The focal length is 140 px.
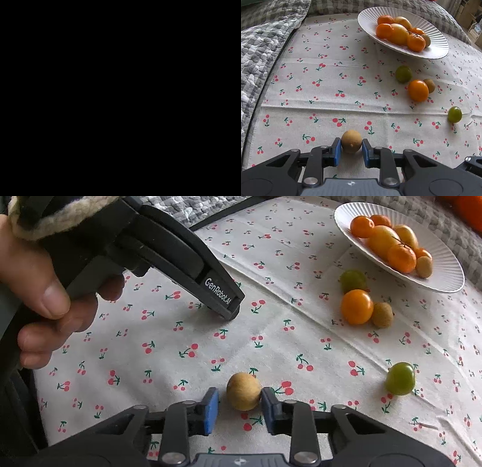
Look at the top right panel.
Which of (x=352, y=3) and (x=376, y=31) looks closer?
(x=376, y=31)

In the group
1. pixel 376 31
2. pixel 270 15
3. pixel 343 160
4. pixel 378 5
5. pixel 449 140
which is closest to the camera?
pixel 343 160

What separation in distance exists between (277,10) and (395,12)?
315 millimetres

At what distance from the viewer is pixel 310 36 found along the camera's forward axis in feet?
0.884

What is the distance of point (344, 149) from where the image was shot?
0.450 feet

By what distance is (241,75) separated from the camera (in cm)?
14.9

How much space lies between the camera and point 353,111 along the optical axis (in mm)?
186

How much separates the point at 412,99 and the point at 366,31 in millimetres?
142

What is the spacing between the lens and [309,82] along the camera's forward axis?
20.5 cm

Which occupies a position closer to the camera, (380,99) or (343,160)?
(343,160)

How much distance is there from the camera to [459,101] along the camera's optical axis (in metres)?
0.220

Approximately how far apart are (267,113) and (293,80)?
0.232 ft

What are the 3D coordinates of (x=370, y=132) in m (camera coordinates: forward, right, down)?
(0.174, 0.012, 0.045)

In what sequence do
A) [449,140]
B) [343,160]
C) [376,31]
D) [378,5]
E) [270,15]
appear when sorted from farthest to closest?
[378,5], [270,15], [376,31], [449,140], [343,160]

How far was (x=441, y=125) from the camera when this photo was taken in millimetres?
190

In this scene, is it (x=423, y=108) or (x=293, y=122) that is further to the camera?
(x=423, y=108)

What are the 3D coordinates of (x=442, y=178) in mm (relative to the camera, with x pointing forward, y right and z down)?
(52, 44, 40)

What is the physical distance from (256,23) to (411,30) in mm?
411

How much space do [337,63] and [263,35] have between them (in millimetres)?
167

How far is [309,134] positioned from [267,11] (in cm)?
36.5

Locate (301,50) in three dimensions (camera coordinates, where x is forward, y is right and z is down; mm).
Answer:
(242, -118, -97)

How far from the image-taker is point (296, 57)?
0.759 feet

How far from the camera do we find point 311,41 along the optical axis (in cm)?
26.0
